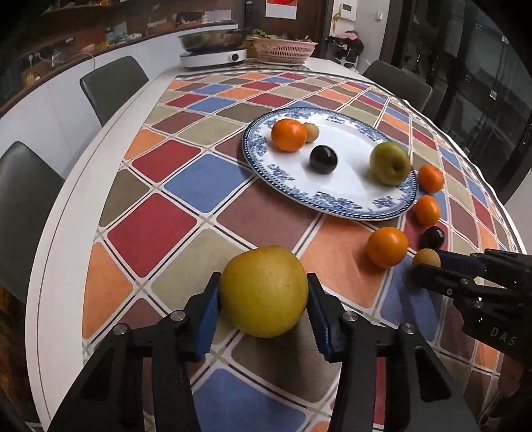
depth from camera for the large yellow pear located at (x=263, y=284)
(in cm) That's 8.7 cm.
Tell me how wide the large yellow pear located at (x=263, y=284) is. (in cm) I'd estimate 4.4 cm.
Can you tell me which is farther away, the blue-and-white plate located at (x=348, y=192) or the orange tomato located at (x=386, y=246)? The more distant is the blue-and-white plate.
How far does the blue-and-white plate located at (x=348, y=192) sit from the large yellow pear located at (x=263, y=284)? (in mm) Around 140 mm.
